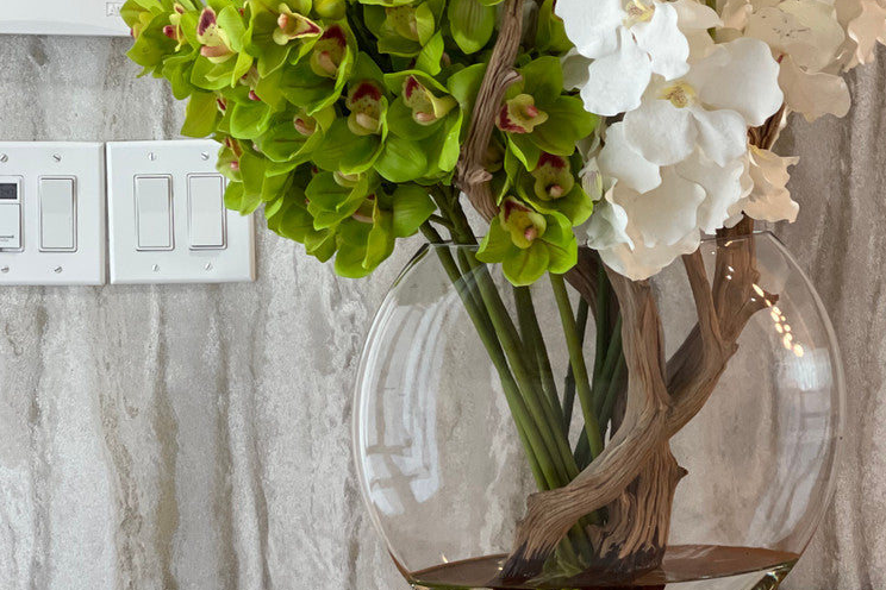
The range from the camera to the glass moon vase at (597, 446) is 131 cm.
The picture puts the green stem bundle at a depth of 132 cm.
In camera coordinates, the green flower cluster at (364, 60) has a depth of 121 cm.
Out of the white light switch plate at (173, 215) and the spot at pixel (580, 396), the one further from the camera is the white light switch plate at (173, 215).
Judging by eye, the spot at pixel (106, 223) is 161 cm from the camera.
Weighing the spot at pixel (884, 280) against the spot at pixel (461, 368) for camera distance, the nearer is the spot at pixel (461, 368).
